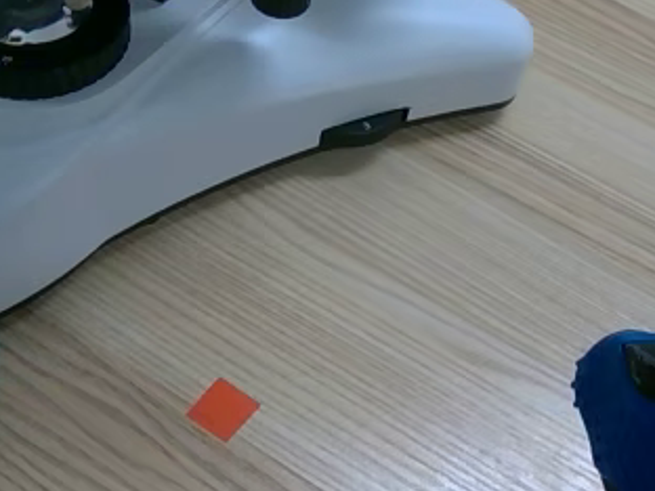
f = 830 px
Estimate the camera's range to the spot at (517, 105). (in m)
about 0.400 m

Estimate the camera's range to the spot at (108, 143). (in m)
about 0.284 m

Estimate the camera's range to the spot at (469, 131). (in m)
about 0.388 m

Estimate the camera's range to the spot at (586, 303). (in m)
about 0.339 m

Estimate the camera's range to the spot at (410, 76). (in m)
about 0.351 m

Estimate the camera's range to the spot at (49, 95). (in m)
about 0.274 m

